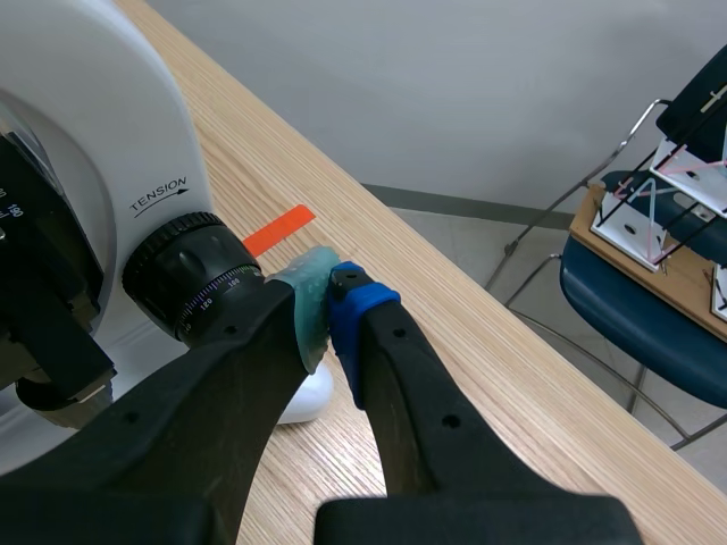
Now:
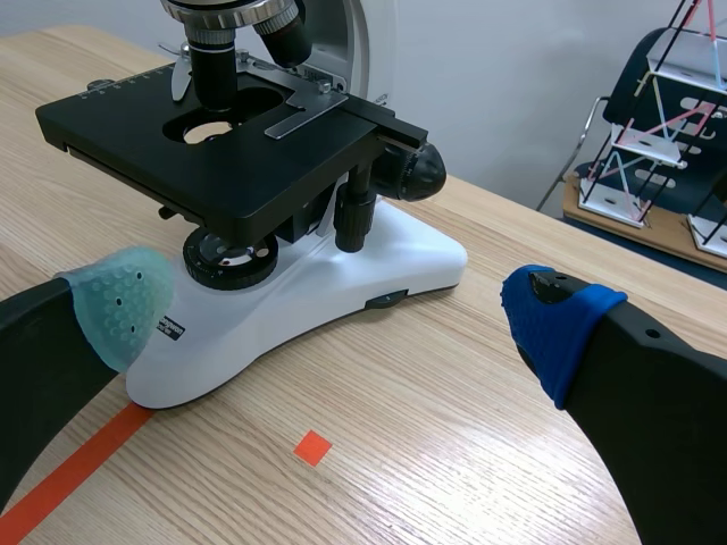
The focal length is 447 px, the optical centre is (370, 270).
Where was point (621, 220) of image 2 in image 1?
[634, 258]
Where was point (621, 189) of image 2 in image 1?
[648, 217]
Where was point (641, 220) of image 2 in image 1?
[657, 263]
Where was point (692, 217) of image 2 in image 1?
[719, 268]
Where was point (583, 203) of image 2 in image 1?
[596, 227]
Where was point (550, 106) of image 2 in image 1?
[600, 91]
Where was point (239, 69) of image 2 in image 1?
out of view
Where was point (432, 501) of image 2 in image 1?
out of view
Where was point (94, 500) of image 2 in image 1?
out of view
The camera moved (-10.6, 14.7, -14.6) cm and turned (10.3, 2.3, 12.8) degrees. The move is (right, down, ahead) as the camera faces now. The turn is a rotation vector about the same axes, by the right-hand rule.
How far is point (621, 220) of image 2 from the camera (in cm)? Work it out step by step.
In image 1: (634, 258)
Lens distortion: small
Corrected for the turn = (634, 258) rotated by (-10.3, -2.3, -12.8) degrees = (610, 282)
Shift in y = 282 - 220 = 62 px
Pixels from centre = 282 - 270 = 12 px
Depth = (focal length * move down - pixels from centre * move ahead) / shift = (447 * 14.7 - 12 * (-14.6)) / 62 = (6570.9 - (-175.2)) / 62 = 6746.1 / 62 = 108.8 cm
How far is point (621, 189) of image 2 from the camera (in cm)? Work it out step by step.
In image 1: (648, 217)
Lens distortion: small
Corrected for the turn = (648, 217) rotated by (-10.3, -2.3, -12.8) degrees = (610, 241)
Shift in y = 241 - 189 = 52 px
Pixels from centre = 241 - 270 = -29 px
Depth = (focal length * move down - pixels from centre * move ahead) / shift = (447 * 14.7 - (-29) * (-14.6)) / 52 = (6570.9 - 423.4) / 52 = 6147.5 / 52 = 118.2 cm
